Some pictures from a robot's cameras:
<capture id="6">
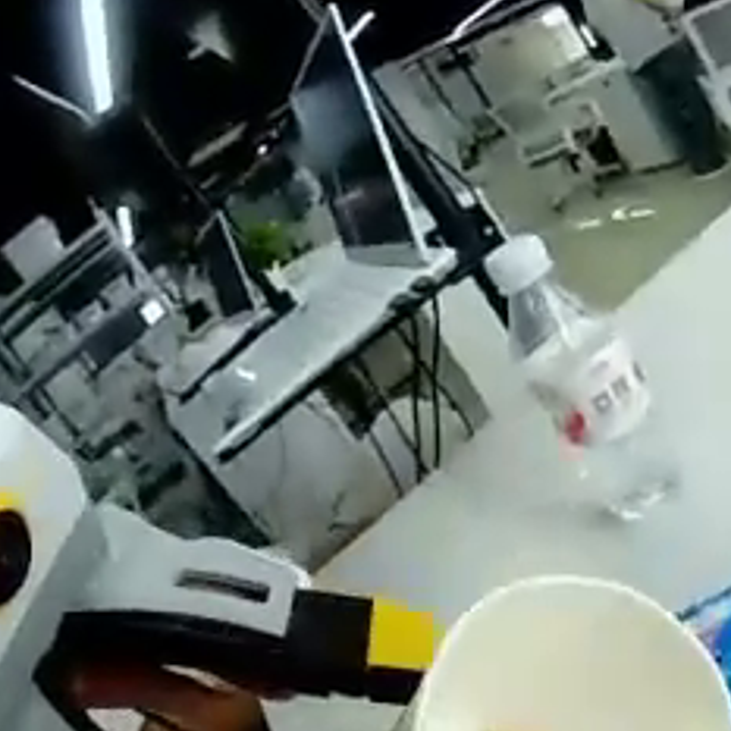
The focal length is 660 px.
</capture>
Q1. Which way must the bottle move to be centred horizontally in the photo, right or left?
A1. Left

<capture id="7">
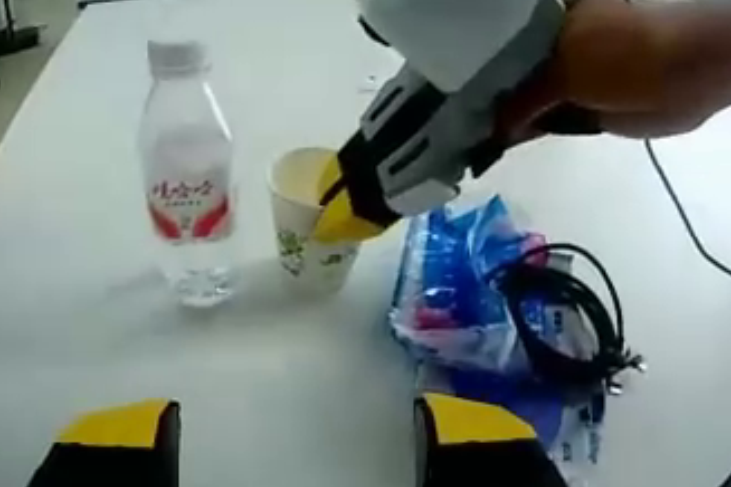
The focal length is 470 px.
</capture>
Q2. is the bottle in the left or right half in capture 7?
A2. Left

